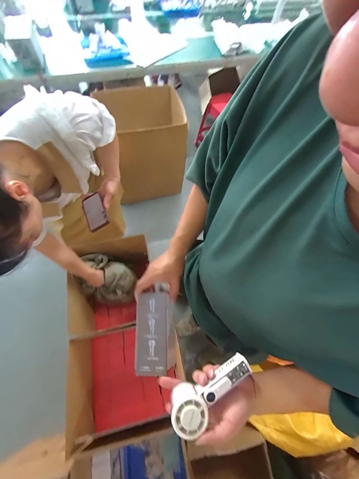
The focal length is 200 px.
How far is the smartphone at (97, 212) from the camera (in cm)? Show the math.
Edge pixels: (89, 194), (100, 229)
True size across the view ≈ 13.0 cm
Apparent size = √((100 − 89)² + (229 − 194)²) = 37 px
Distance = focal length × true size ÷ apparent size = 200 × 13.0 ÷ 37 = 70.3 cm
